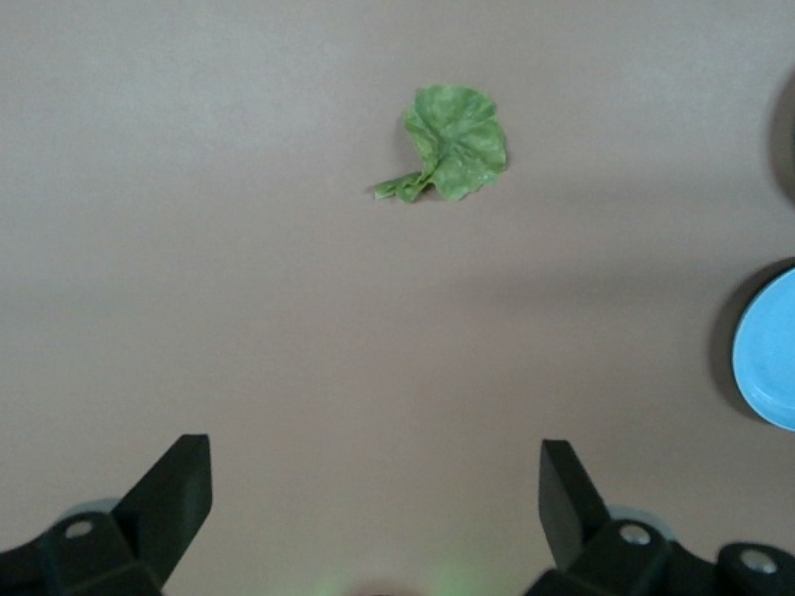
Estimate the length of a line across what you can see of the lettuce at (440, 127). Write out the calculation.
Real size ≈ 10.7 cm
Edges: (440, 85), (440, 195)
Size in pixels = 195 - 85 = 110 px
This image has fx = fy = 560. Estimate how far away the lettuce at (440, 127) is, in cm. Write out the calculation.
Depth = focal length * real size / size in pixels = 560 * 10.7 / 110 = 54.5 cm
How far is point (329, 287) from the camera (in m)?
0.597
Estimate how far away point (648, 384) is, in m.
0.615
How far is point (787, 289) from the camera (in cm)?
57.9
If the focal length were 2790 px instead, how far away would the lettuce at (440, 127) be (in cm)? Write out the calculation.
Depth = focal length * real size / size in pixels = 2790 * 10.7 / 110 = 271.4 cm
